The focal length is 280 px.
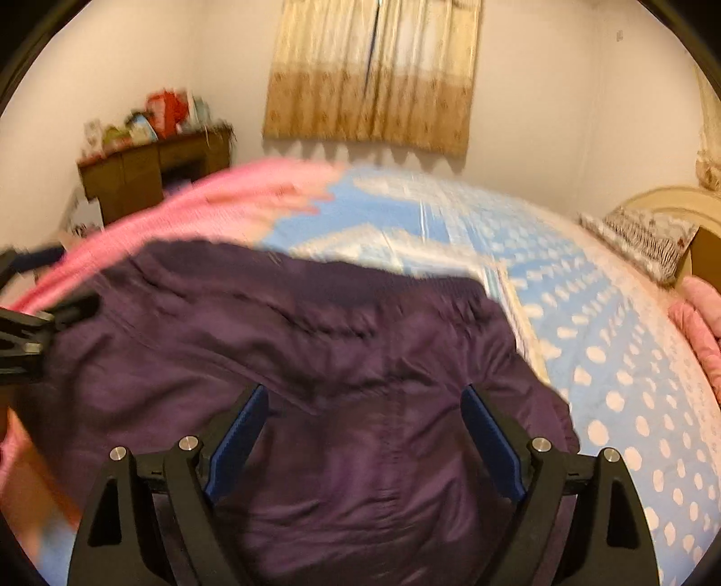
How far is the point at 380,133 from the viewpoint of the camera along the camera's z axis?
1.598 meters

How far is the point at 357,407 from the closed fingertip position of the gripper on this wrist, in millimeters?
14

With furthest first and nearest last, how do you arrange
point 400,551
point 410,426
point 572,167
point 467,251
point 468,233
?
point 572,167, point 468,233, point 467,251, point 410,426, point 400,551

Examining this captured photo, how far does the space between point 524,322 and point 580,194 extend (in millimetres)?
2069

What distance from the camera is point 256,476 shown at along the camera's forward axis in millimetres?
101

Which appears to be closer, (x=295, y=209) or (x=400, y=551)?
(x=400, y=551)

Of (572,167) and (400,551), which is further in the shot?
(572,167)

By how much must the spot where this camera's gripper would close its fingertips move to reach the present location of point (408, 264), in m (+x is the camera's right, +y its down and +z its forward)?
(0.058, -0.100, 0.226)

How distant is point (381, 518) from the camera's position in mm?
92

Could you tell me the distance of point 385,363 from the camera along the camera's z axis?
153 mm

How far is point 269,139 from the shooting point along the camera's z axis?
1.731 m

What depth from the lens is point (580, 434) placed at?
0.167 m

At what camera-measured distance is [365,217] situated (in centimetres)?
49.4

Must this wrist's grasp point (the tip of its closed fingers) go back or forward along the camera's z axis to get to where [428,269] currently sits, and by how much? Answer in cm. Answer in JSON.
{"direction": "forward", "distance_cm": 22.2}

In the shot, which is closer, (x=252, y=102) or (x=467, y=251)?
(x=467, y=251)

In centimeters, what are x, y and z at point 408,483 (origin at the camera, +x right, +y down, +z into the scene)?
(2.0, 7.4, 10.4)

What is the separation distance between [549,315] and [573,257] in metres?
0.399

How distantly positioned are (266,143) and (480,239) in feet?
6.433

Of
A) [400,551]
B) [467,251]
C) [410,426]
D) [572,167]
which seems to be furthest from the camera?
[572,167]

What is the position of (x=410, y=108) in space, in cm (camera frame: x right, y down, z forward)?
(31.3, -136.5, 147.2)

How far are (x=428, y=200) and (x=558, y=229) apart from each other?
50.7 cm

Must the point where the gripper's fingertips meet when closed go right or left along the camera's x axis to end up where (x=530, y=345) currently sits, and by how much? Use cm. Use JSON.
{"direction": "right", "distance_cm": 17.4}

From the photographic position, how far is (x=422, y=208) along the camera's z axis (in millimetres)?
604

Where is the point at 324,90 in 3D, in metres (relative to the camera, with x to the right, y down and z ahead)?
(-0.268, -1.527, 1.445)

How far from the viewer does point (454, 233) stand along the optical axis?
490mm

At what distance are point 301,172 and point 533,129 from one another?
175.1cm

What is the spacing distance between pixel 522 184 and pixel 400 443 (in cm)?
215.7
